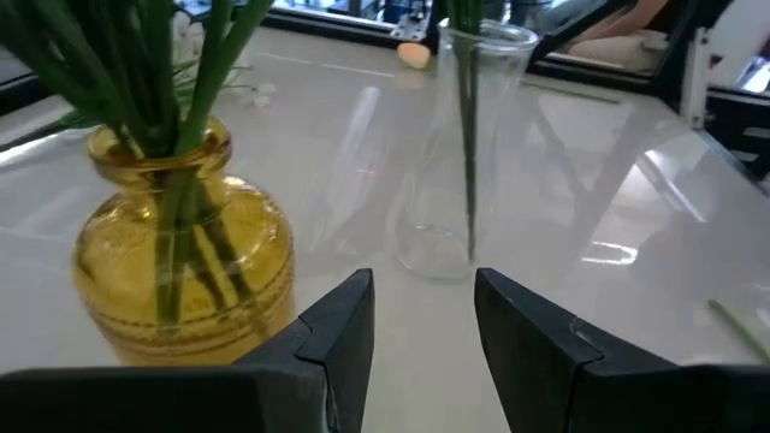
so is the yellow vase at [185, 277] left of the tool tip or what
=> Yes
